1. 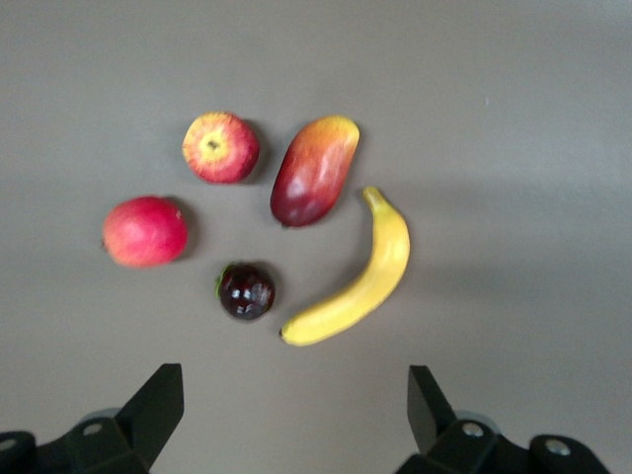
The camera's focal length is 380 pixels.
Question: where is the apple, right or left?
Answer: Left.

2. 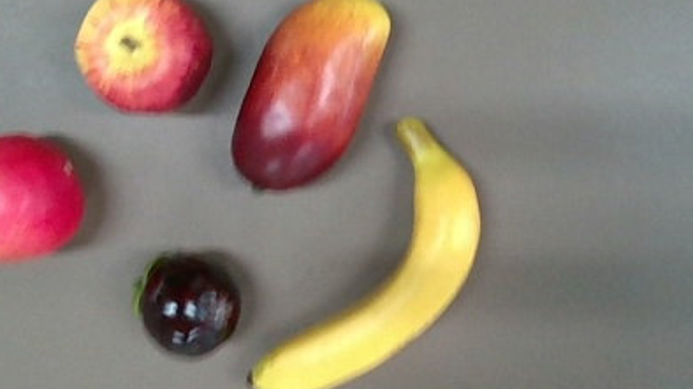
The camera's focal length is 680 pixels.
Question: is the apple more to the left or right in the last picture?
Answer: Left.

